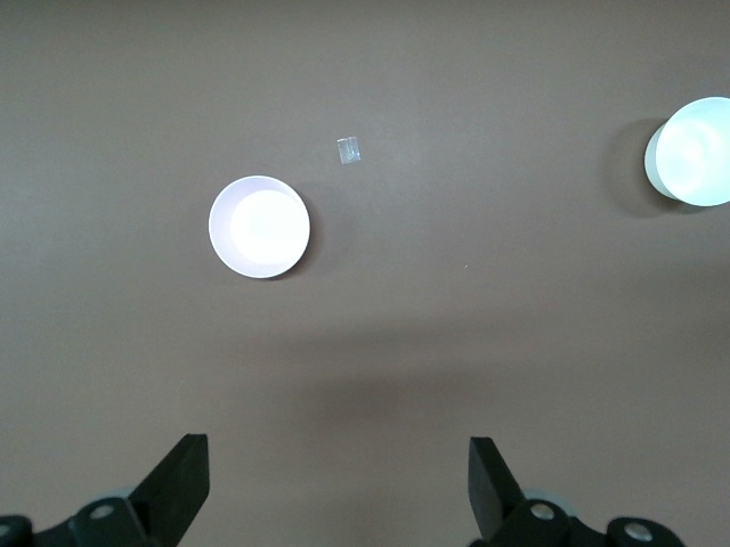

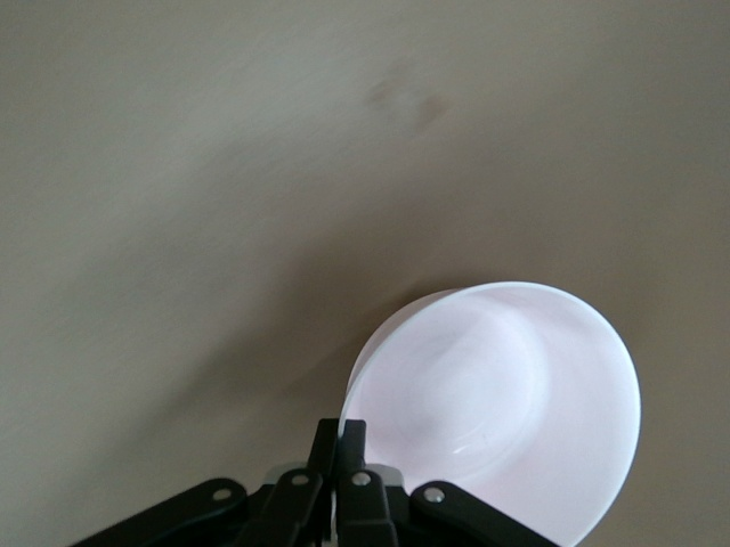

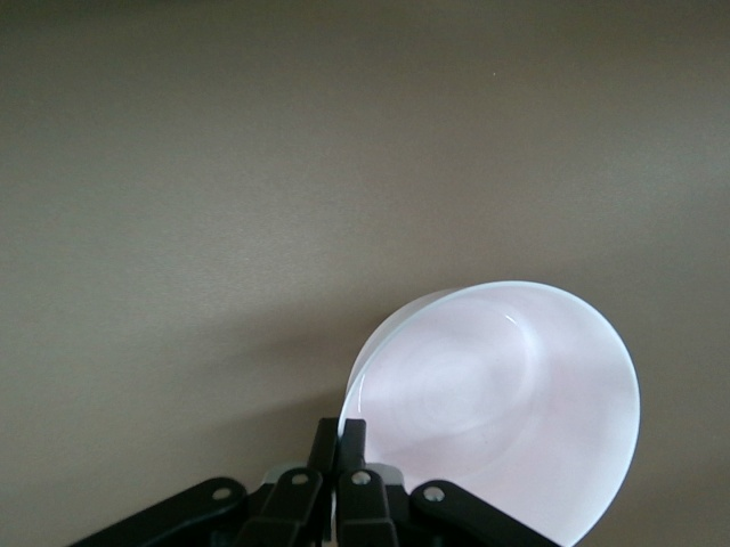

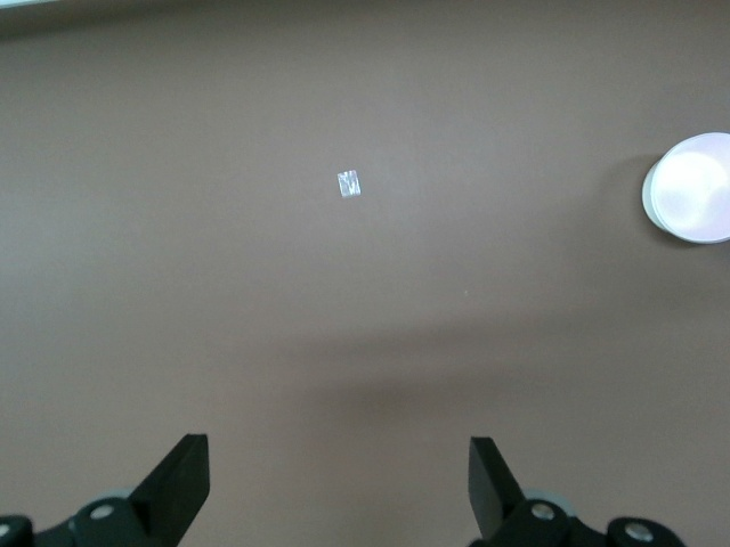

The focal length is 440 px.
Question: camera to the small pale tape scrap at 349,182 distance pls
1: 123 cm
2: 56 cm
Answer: 2

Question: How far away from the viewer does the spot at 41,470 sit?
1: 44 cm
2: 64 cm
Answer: 2

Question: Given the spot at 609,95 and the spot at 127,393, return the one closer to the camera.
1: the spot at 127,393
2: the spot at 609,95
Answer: 2

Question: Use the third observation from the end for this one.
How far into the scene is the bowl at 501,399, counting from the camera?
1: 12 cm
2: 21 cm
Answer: 2

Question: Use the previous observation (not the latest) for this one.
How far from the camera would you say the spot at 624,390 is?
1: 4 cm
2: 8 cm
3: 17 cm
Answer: 3

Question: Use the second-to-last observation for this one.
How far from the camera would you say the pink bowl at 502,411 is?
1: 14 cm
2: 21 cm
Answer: 2

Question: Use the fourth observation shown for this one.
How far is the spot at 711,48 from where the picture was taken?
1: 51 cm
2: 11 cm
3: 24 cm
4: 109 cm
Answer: 1

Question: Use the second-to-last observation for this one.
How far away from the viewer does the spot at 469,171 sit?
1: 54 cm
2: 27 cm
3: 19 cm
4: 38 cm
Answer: 2

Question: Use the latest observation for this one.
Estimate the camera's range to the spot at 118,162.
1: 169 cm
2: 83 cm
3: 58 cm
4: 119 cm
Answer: 3

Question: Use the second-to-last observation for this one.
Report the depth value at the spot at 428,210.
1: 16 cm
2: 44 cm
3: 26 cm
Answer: 3

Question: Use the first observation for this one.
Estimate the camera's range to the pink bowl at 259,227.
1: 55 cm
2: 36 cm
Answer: 1

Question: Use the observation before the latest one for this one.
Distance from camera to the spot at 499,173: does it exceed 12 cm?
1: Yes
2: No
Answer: 1

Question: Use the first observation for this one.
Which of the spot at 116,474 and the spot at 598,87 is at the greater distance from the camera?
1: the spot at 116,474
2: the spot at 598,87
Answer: 1

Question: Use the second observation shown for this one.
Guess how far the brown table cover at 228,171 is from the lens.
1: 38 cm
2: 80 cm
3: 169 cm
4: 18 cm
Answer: 4

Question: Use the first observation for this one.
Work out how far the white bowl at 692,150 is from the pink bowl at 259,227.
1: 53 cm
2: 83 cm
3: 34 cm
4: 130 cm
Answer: 1

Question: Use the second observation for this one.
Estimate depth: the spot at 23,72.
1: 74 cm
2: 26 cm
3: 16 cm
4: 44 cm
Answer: 3

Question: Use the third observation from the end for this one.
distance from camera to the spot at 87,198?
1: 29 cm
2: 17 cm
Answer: 2

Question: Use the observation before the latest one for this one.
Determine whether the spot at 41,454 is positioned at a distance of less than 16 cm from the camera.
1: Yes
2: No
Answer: 2

